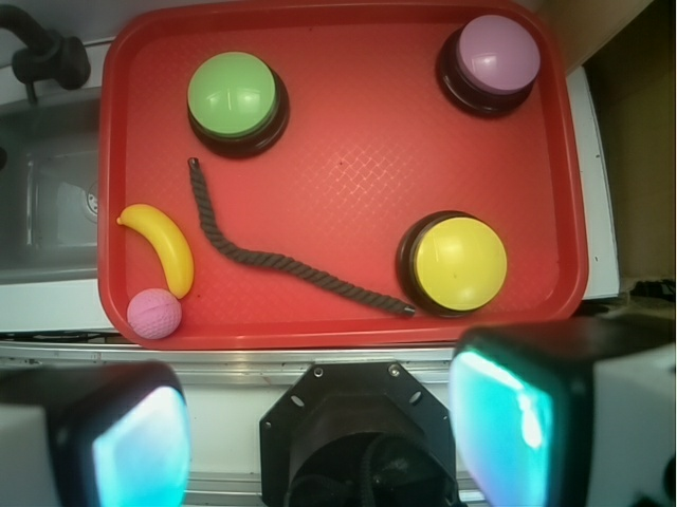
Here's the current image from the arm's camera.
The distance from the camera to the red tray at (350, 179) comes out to 0.297 metres.
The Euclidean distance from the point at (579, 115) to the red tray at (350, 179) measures 0.225 metres.
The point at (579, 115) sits 0.305 metres from the camera.
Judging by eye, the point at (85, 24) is 0.294 metres from the camera.
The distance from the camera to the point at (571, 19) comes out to 0.270 metres.
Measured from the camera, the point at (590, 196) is 0.299 metres away.
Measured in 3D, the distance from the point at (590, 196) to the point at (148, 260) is 0.393 metres.
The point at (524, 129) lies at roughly 0.302 metres from the camera.
